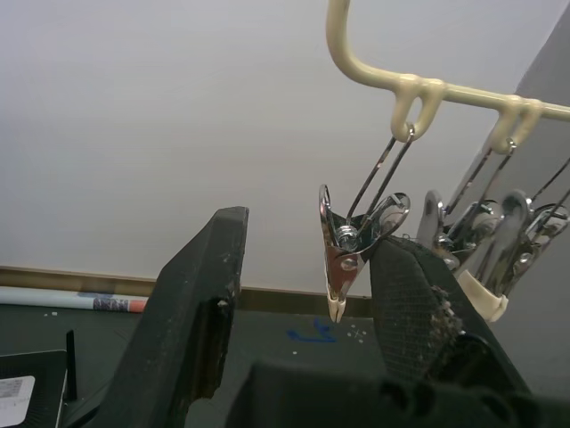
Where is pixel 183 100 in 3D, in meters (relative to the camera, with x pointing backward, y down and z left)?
(-0.645, -0.206, 0.189)

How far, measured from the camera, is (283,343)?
79.0 centimetres

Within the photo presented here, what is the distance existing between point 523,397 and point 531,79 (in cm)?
82.5

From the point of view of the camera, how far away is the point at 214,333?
0.218 feet

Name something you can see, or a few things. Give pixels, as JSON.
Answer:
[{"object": "end clip", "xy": [352, 250]}]

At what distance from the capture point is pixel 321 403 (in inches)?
2.00

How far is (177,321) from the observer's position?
0.062 meters

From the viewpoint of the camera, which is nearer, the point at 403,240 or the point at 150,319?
the point at 150,319

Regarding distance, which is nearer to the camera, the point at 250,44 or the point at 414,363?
the point at 414,363

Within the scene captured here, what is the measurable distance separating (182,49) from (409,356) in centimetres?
64.1

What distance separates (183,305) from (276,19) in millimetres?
615

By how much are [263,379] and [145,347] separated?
21mm

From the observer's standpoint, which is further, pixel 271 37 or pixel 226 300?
pixel 271 37

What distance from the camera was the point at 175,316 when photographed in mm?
62

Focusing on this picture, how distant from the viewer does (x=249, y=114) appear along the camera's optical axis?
0.667 m

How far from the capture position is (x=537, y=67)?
2.228 ft

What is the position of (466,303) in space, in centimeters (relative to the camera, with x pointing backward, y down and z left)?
(-6.7, 1.7, -3.4)

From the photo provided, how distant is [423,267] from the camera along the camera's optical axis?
77 millimetres
